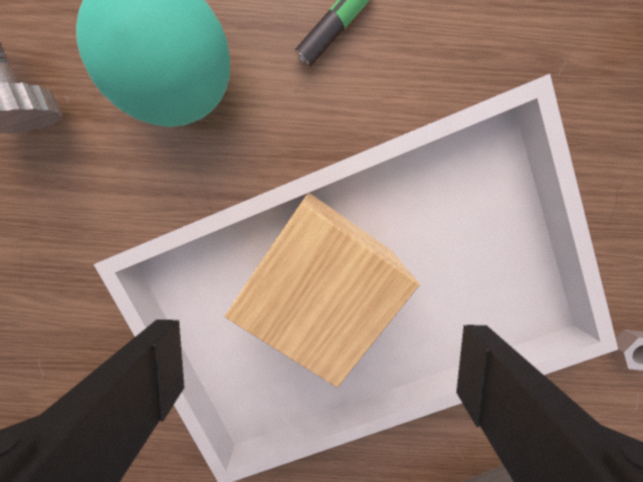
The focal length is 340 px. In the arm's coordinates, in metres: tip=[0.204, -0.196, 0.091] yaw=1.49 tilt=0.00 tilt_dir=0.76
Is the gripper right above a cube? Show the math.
Cube: pixel (323, 292)
Spot straight below the gripper: (321, 317)
Gap right in the picture ≈ 0.001 m
Gap up in the picture ≈ 0.011 m
Picture right, in the arm's axes = (cos(yaw), sin(yaw)) = (cos(1.49), sin(1.49)) = (0.081, 0.997)
Picture up, in the arm's axes = (-sin(yaw), cos(yaw)) = (-0.997, 0.081)
Move = gap right * picture right + gap up * picture up = 0.001 * (0.081, 0.997) + 0.011 * (-0.997, 0.081) = (-0.011, 0.002) m
New position = tip + move = (0.204, -0.196) + (-0.011, 0.002) = (0.193, -0.194) m
Length of the move = sqrt((-0.011)^2 + 0.002^2) = 0.011 m
Lined up (within 0.02 m)? 0.011 < 0.02, so yes
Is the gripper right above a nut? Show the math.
Nut: pixel (627, 347)
Spot straight below the gripper: (321, 317)
Gap right in the picture ≈ 0.172 m
Gap up in the picture ≈ -0.038 m
Picture right, in the arm's axes = (cos(yaw), sin(yaw)) = (cos(1.49), sin(1.49)) = (0.081, 0.997)
Picture up, in the arm's axes = (-sin(yaw), cos(yaw)) = (-0.997, 0.081)
Move = gap right * picture right + gap up * picture up = 0.172 * (0.081, 0.997) + (-0.038) * (-0.997, 0.081) = (0.052, 0.168) m
New position = tip + move = (0.204, -0.196) + (0.052, 0.168) = (0.256, -0.028) m
Length of the move = sqrt(0.052^2 + 0.168^2) = 0.176 m
Lined up (within 0.02 m)? 0.176 >= 0.02, so no
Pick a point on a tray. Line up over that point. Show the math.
Tray: pixel (447, 226)
Spot straight below the gripper: (321, 317)
Gap right in the picture ≈ 0.068 m
Gap up in the picture ≈ 0.029 m
Picture right, in the arm's axes = (cos(yaw), sin(yaw)) = (cos(1.49), sin(1.49)) = (0.081, 0.997)
Picture up, in the arm's axes = (-sin(yaw), cos(yaw)) = (-0.997, 0.081)
Move = gap right * picture right + gap up * picture up = 0.068 * (0.081, 0.997) + 0.029 * (-0.997, 0.081) = (-0.023, 0.070) m
New position = tip + move = (0.204, -0.196) + (-0.023, 0.070) = (0.181, -0.126) m
Length of the move = sqrt((-0.023)^2 + 0.070^2) = 0.074 m
Lined up to begin with (within 0.02 m)? 0.074 >= 0.02, so no
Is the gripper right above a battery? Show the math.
Battery: pixel (328, 29)
Spot straight below the gripper: (321, 317)
Gap right in the picture ≈ 0.001 m
Gap up in the picture ≈ 0.120 m
Picture right, in the arm's axes = (cos(yaw), sin(yaw)) = (cos(1.49), sin(1.49)) = (0.081, 0.997)
Picture up, in the arm's axes = (-sin(yaw), cos(yaw)) = (-0.997, 0.081)
Move = gap right * picture right + gap up * picture up = 0.001 * (0.081, 0.997) + 0.120 * (-0.997, 0.081) = (-0.120, 0.011) m
New position = tip + move = (0.204, -0.196) + (-0.120, 0.011) = (0.084, -0.185) m
Length of the move = sqrt((-0.120)^2 + 0.011^2) = 0.121 m
Lined up (within 0.02 m)? 0.121 >= 0.02, so no
